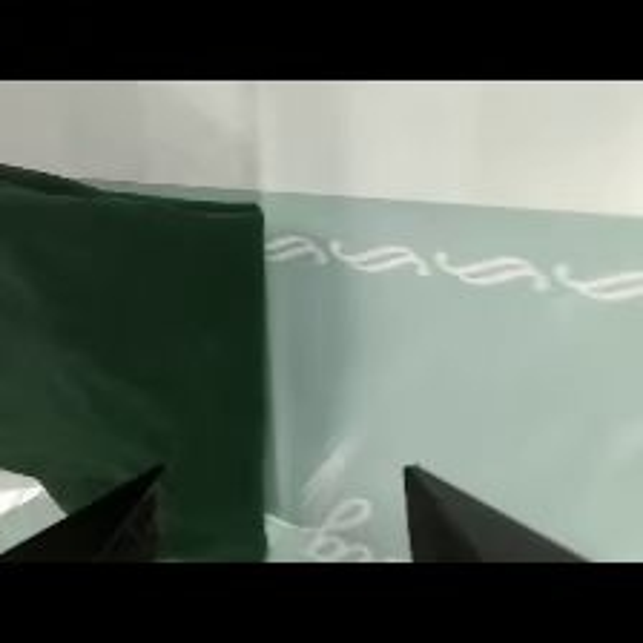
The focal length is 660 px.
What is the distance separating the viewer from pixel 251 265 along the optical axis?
23.8cm

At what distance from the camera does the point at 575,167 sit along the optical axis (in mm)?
177

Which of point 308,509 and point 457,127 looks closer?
point 457,127

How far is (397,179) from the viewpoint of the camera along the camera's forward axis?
0.201 metres

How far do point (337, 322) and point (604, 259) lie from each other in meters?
0.086

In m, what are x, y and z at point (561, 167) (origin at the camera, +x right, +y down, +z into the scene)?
(0.076, -0.051, 0.178)

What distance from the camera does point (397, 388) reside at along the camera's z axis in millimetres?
229

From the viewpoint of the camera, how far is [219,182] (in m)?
0.231

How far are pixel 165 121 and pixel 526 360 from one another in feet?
0.481

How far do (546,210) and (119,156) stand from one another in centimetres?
15.4

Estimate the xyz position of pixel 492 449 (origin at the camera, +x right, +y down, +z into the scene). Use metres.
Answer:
(0.071, 0.031, 0.220)

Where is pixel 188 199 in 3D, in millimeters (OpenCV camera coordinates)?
(-33, -58, 241)

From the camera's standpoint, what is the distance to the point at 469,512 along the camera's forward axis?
0.158 m

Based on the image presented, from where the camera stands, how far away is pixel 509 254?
193 millimetres

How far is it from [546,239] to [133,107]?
0.487 feet

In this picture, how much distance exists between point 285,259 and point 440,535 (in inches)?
4.33

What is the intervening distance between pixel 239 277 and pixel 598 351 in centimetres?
12.1

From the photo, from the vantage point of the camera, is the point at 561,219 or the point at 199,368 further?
the point at 199,368

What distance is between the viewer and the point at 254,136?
0.218m

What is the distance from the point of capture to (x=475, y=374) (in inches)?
8.38

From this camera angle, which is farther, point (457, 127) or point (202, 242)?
point (202, 242)
